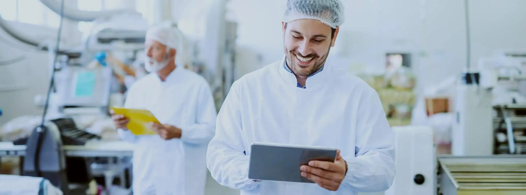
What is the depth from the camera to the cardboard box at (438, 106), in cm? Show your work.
Opposite edges: (425, 106), (449, 106)
Actual size across the line of sight ≈ 26.8 cm
Size in the image = 449 - 425 = 24 px
Focal length ≈ 370 px
Depth = focal length * actual size / size in the image = 370 * 26.8 / 24 = 413.2 cm
